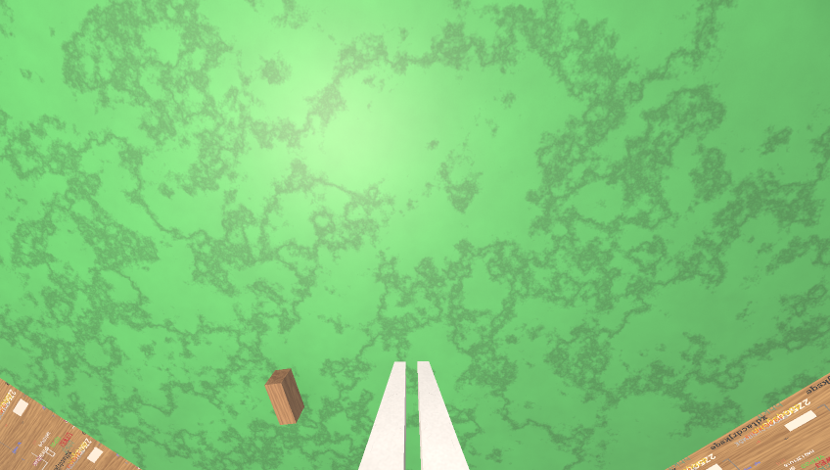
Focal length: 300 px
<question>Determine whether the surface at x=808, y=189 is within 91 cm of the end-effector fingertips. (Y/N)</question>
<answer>Y</answer>
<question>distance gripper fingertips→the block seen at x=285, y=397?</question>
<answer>About 28.9 cm</answer>
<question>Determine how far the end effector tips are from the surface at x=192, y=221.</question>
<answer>About 30.5 cm</answer>
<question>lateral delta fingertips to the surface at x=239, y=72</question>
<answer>14.9 cm left</answer>
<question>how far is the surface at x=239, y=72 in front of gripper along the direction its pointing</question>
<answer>About 19.6 cm</answer>
